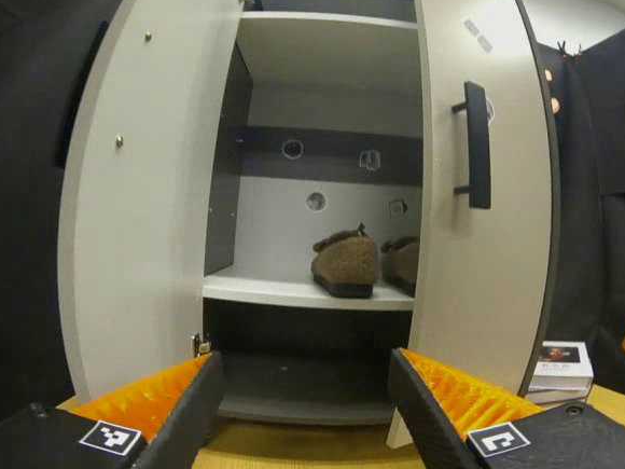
<question>Which has the lower depth value, the black handle near (475, 146) or the shoe cabinet near (322, 40)?</question>
<answer>black handle</answer>
<question>In this picture, how far from the camera is the point at (171, 85)? Answer in centimeters. Digits only.</question>
<answer>26.8</answer>
<question>Which is the far one, the point at (347, 357) or the point at (194, 35)?</question>
<answer>point at (347, 357)</answer>
